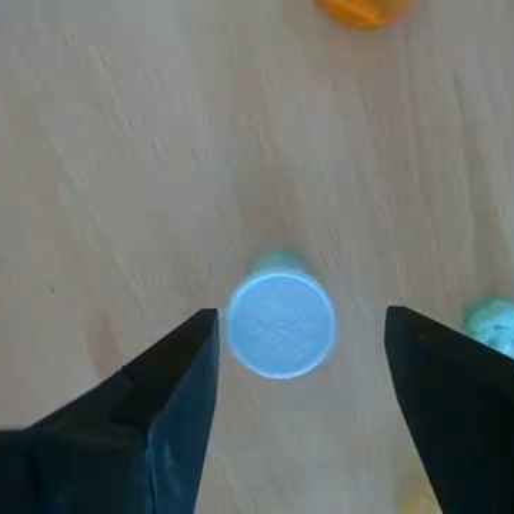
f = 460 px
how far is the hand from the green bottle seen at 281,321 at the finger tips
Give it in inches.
0.2 in
